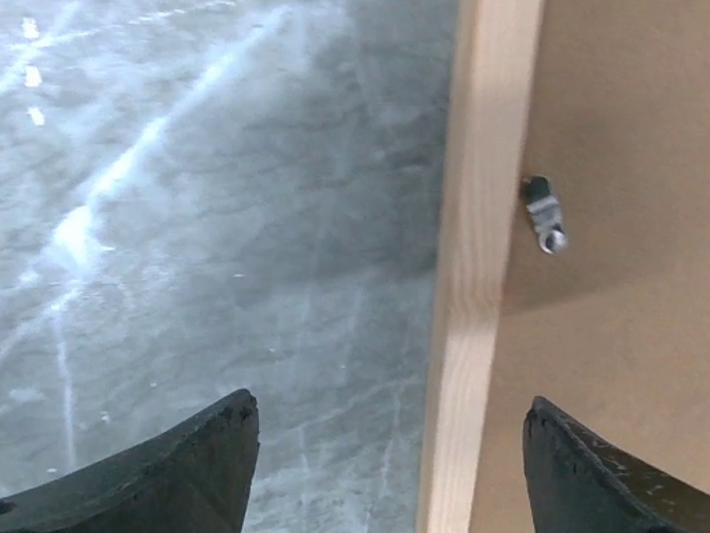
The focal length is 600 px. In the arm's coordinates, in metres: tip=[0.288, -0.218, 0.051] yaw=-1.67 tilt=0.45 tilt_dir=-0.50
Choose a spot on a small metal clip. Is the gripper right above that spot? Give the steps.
Small metal clip: at (540, 202)
Going straight down, the gripper lands at: (371, 330)
Error right in the picture ≈ 0.045 m
Error up in the picture ≈ 0.042 m
Picture right, in the arm's axes = (cos(yaw), sin(yaw)) = (cos(-1.67), sin(-1.67)) = (-0.099, -0.995)
Picture up, in the arm's axes = (-sin(yaw), cos(yaw)) = (0.995, -0.099)
Move = error right · picture right + error up · picture up = 0.045 · (-0.099, -0.995) + 0.042 · (0.995, -0.099) = (0.037, -0.049) m
New position = tip + move = (0.288, -0.218) + (0.037, -0.049) = (0.325, -0.267) m
Length of the move = √(0.037² + (-0.049)²) = 0.061 m
Lined up (within 0.02 m)? 0.061 ≥ 0.02, so no
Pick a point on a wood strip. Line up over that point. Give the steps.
Wood strip: at (471, 290)
Going straight down, the gripper lands at: (371, 330)
Error right in the picture ≈ 0.026 m
Error up in the picture ≈ 0.019 m
Picture right, in the arm's axes = (cos(yaw), sin(yaw)) = (cos(-1.67), sin(-1.67)) = (-0.099, -0.995)
Picture up, in the arm's axes = (-sin(yaw), cos(yaw)) = (0.995, -0.099)
Move = error right · picture right + error up · picture up = 0.026 · (-0.099, -0.995) + 0.019 · (0.995, -0.099) = (0.016, -0.028) m
New position = tip + move = (0.288, -0.218) + (0.016, -0.028) = (0.304, -0.246) m
Length of the move = √(0.016² + (-0.028)²) = 0.032 m
Lined up already (within 0.02 m)? 0.032 ≥ 0.02, so no
